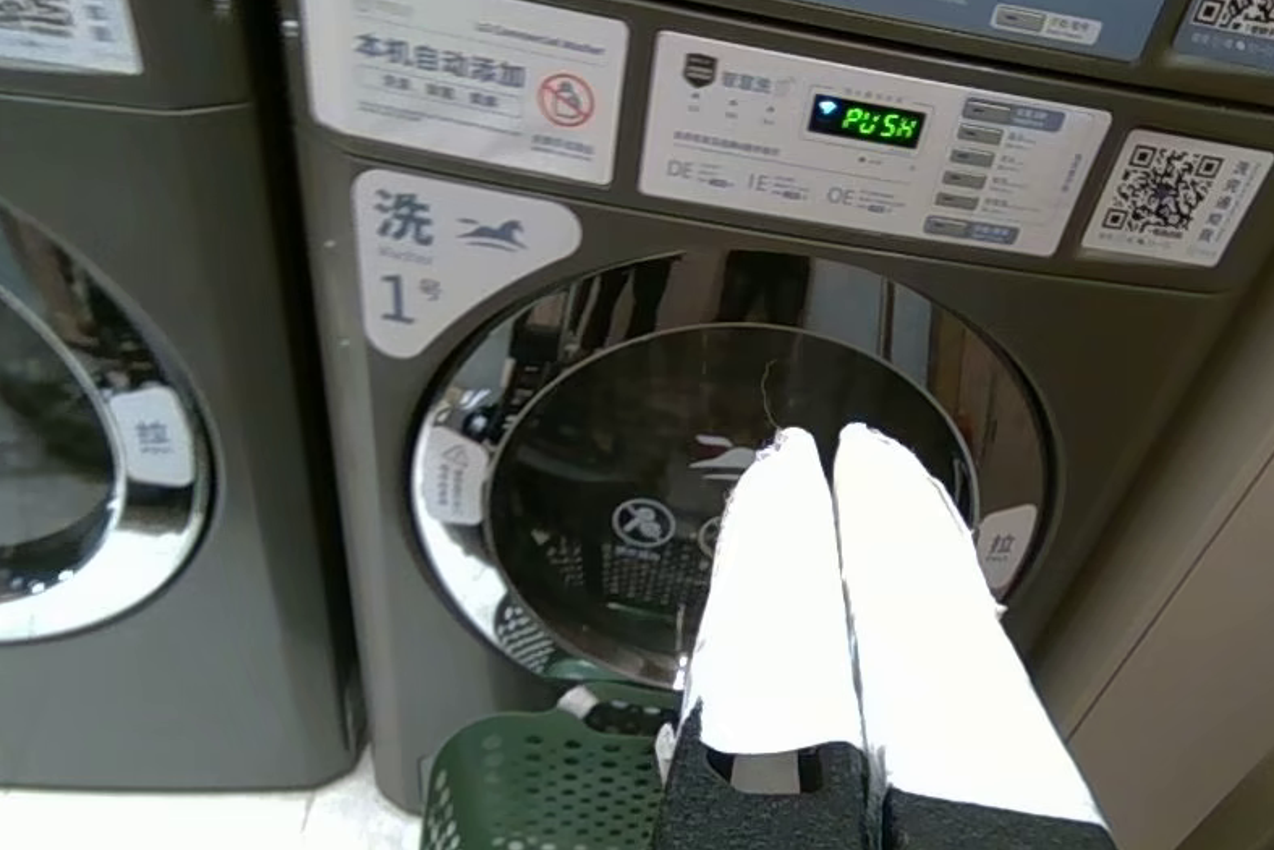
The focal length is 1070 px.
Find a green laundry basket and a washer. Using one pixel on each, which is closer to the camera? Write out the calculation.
Green laundry basket: pixel (539, 808), depth ≈ 114.8 cm
Washer: pixel (698, 225), depth ≈ 69.6 cm
Depths: 69.6 < 114.8
Closer: washer
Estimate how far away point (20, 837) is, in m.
1.17
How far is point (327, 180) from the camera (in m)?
0.69
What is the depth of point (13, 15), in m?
0.62
